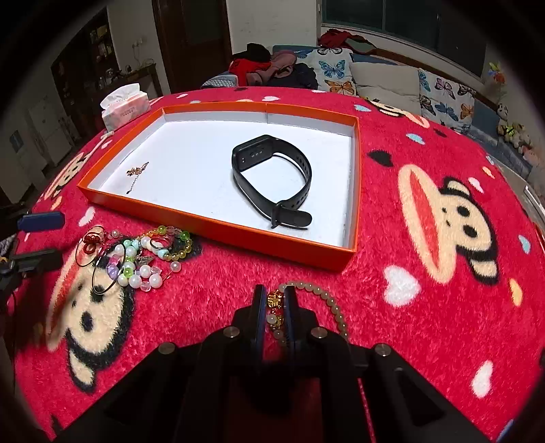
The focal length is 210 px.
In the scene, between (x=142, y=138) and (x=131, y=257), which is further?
(x=142, y=138)

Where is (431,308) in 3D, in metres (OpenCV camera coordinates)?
(0.113, 0.052, 0.112)

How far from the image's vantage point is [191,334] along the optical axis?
11.2 cm

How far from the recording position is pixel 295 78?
1092 millimetres

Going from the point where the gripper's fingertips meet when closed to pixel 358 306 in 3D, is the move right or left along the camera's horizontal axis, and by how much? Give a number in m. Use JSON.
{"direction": "right", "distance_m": 0.053}

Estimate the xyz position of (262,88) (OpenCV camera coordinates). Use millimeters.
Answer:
(-23, -320, 372)

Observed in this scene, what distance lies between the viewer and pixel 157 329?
11.2 centimetres

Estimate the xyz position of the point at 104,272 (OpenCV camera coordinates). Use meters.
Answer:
(-0.145, 0.032, 0.135)

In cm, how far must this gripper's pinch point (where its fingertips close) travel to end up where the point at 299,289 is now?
1.6

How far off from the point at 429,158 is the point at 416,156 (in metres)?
0.025

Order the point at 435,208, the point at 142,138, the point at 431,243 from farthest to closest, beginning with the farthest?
1. the point at 142,138
2. the point at 435,208
3. the point at 431,243

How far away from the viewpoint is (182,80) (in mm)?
1752

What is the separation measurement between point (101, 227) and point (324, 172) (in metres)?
0.236

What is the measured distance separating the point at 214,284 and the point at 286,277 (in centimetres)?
4.9

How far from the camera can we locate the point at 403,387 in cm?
4.6

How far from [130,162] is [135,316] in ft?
0.706

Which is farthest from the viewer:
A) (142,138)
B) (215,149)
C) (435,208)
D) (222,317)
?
(142,138)

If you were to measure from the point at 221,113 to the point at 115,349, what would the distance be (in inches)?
11.80

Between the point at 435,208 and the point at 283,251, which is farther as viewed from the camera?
the point at 435,208

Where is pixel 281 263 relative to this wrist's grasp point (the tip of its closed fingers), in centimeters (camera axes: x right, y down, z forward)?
(0.5, -1.8, 1.3)

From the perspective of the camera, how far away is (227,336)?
0.075 meters

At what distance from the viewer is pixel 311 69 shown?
1122mm

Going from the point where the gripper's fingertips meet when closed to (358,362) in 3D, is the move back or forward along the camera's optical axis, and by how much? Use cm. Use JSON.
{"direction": "back", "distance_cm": 6.5}

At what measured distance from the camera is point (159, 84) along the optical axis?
1.730m

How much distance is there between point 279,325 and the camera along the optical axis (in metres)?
0.117

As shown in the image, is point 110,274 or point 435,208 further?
point 435,208

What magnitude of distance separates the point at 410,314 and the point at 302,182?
0.458 ft
